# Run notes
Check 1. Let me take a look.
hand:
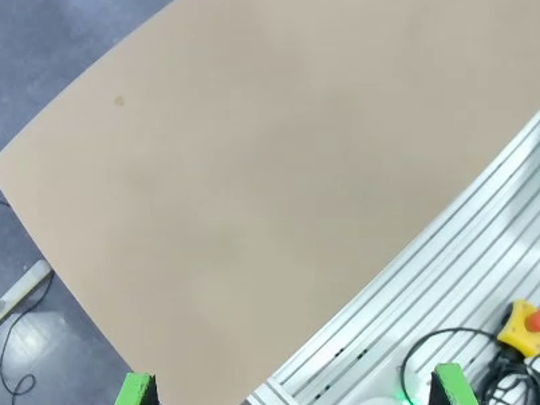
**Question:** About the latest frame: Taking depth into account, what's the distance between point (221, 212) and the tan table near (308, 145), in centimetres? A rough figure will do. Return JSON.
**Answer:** {"estimate_cm": 17}

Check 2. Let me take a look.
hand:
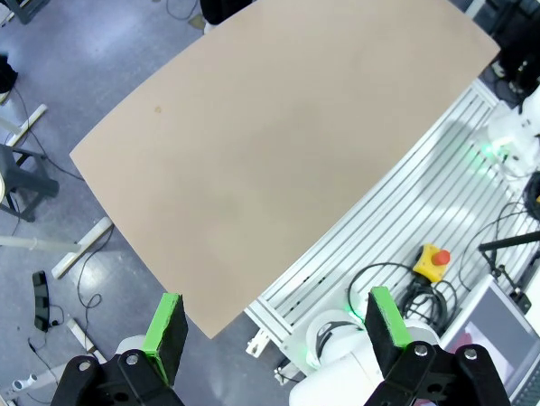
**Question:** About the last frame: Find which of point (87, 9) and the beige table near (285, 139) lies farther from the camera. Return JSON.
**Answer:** {"estimate": "point (87, 9)"}

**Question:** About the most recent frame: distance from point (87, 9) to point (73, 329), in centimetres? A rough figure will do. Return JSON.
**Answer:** {"estimate_cm": 227}

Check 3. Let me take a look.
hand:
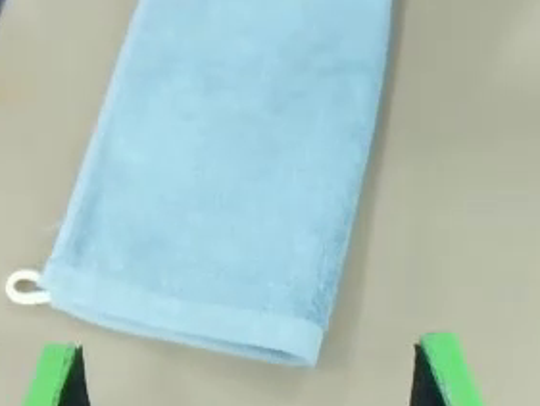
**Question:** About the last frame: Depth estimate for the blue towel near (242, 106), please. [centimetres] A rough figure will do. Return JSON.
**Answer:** {"estimate_cm": 43}

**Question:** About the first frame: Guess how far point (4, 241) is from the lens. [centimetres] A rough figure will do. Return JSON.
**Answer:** {"estimate_cm": 169}

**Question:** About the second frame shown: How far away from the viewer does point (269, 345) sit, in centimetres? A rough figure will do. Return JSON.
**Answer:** {"estimate_cm": 150}

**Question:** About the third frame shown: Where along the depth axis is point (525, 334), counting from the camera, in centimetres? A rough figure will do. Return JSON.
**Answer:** {"estimate_cm": 37}

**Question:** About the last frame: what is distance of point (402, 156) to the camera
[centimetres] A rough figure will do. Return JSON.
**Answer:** {"estimate_cm": 41}

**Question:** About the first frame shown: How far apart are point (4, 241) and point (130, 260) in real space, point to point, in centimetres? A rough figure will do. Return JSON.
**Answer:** {"estimate_cm": 127}

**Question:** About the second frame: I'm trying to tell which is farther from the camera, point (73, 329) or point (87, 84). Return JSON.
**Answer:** {"estimate": "point (87, 84)"}

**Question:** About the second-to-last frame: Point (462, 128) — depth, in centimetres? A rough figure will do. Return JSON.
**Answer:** {"estimate_cm": 89}

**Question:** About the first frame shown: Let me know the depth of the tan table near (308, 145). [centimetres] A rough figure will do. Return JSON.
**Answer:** {"estimate_cm": 75}

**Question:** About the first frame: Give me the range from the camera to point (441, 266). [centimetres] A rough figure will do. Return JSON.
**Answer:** {"estimate_cm": 83}

